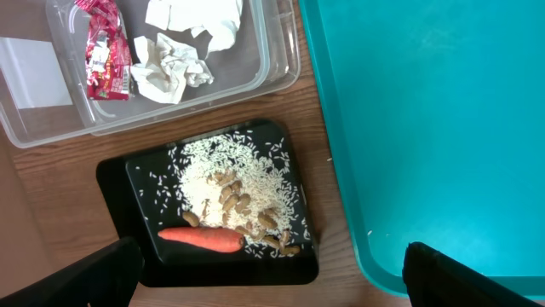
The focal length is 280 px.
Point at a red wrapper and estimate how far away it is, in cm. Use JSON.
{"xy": [107, 55], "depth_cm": 32.7}
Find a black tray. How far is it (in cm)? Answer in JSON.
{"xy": [119, 184], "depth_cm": 38.7}
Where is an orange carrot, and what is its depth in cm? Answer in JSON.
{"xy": [199, 240], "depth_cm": 35.8}
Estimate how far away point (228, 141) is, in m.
0.33
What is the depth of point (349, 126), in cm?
28.3
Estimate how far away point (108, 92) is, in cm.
33.9
